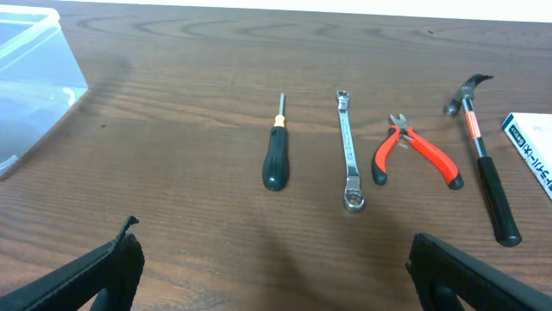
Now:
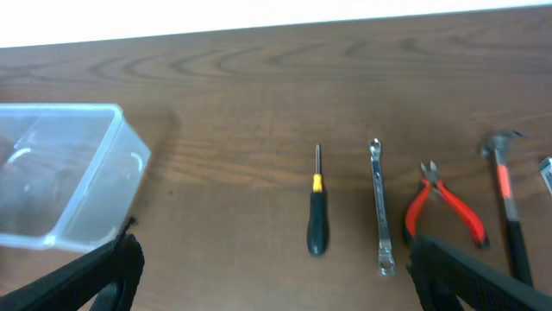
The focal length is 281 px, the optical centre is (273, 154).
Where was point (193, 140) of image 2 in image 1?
[143, 83]
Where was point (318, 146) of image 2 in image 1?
[283, 94]
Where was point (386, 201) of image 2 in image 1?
[354, 142]
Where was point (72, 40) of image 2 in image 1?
out of view
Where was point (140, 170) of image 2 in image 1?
[69, 104]
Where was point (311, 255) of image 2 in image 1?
[267, 189]
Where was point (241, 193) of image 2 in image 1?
[191, 130]
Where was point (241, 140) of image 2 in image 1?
[198, 86]
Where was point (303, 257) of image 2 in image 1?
[256, 192]
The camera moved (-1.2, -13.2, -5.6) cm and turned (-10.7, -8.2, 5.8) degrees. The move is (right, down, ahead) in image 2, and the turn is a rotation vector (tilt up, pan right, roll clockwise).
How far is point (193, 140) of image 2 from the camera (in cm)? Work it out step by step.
Match in image 1: (143, 83)
Lens distortion: small
Corrected for the turn = (143, 83) rotated by (10.7, 8.2, -5.8) degrees = (174, 42)
Disparity in y = 42 − 140 = -98 px
Pixels from centre = 42 − 154 = -112 px
Depth = (focal length × move down − pixels from centre × move ahead) / disparity = (281 × (-13.2) − (-112) × (-5.6)) / (-98) = (-3709.2 − 627.2) / (-98) = -4336.4 / (-98) = 44.2 cm
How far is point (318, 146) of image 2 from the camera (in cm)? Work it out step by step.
Match in image 1: (283, 94)
Lens distortion: small
Corrected for the turn = (283, 94) rotated by (10.7, 8.2, -5.8) degrees = (316, 32)
Disparity in y = 32 − 146 = -114 px
Pixels from centre = 32 − 154 = -122 px
Depth = (focal length × move down − pixels from centre × move ahead) / disparity = (281 × (-13.2) − (-122) × (-5.6)) / (-114) = (-3709.2 − 683.2) / (-114) = -4392.4 / (-114) = 38.5 cm
